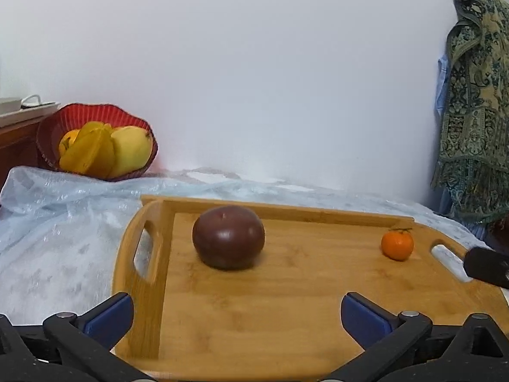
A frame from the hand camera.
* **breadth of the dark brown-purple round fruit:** 6.4 centimetres
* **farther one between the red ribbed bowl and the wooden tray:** the red ribbed bowl
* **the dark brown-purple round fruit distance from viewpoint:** 27.7 centimetres
